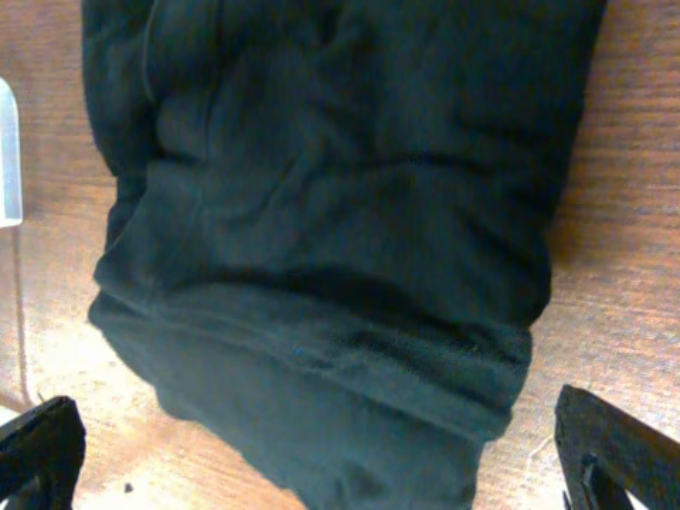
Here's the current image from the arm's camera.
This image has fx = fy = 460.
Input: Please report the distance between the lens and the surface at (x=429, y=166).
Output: About 12.3 cm.
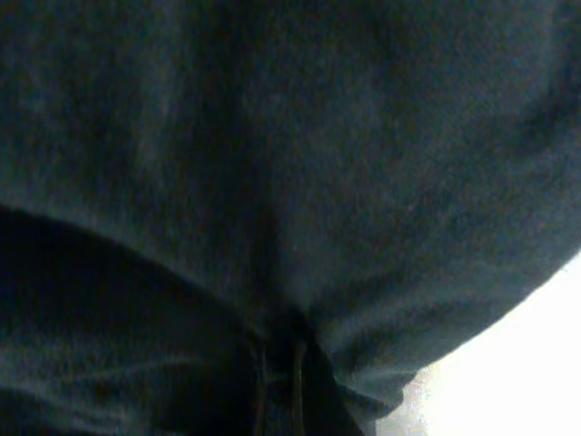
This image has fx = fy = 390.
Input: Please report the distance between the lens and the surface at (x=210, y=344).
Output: About 9.3 cm.
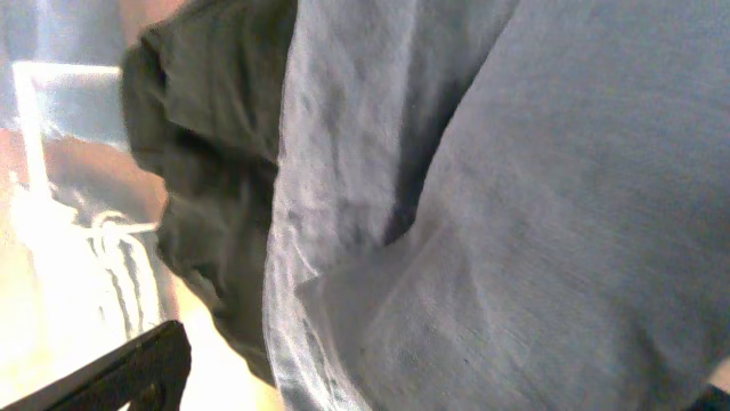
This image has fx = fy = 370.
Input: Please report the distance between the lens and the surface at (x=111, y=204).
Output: About 35.9 cm.
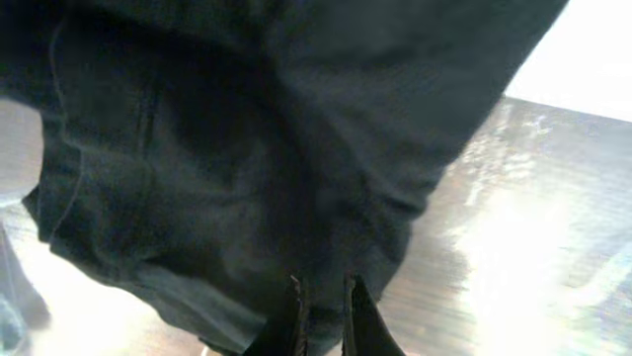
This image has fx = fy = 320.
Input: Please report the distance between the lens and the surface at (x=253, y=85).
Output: About 12.8 cm.
